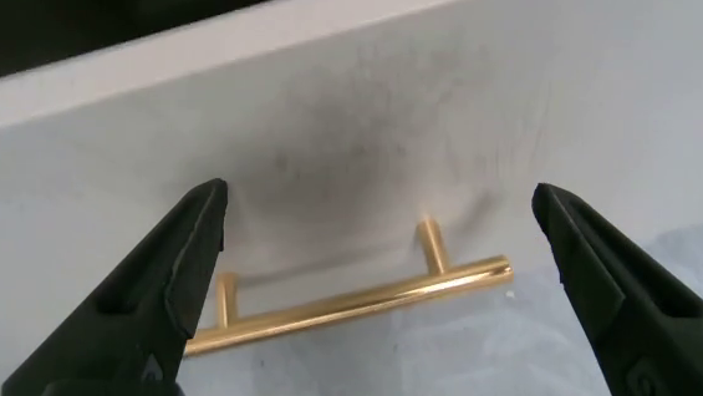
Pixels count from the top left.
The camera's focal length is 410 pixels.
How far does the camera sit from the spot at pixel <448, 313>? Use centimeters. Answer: About 61.7 centimeters.
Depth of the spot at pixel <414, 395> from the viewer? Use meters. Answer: About 0.572 meters.
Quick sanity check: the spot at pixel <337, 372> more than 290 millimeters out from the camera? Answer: Yes.
